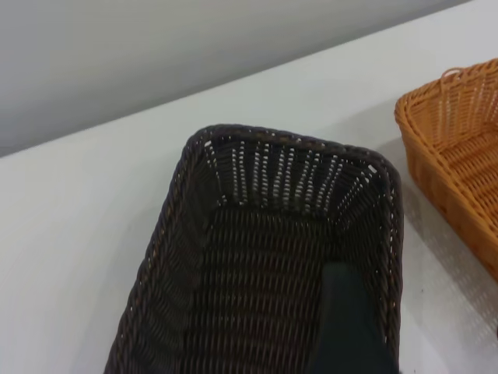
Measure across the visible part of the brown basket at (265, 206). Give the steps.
Actual size ≈ 21.2 cm
Edge pixels: (147, 249), (401, 249)
Size in pixels = 401 − 147 = 254 px
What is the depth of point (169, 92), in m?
0.708
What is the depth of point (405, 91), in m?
0.654
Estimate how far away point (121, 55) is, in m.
0.622
